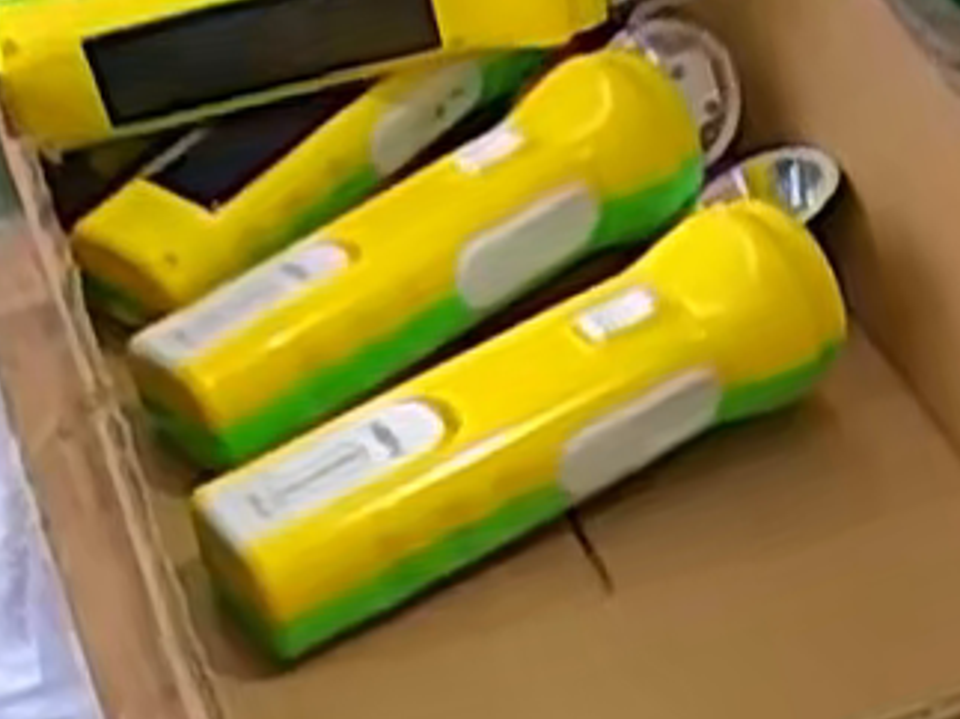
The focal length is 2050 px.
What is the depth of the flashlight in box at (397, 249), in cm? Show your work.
Endpoints: (157, 432), (684, 96)
Real span ≈ 16.6 cm
Apparent span = sqrt((684 - 157)^2 + (432 - 96)^2) = 625 px
Depth = focal length * real span / apparent span = 2050 * 16.6 / 625 = 54.4 cm
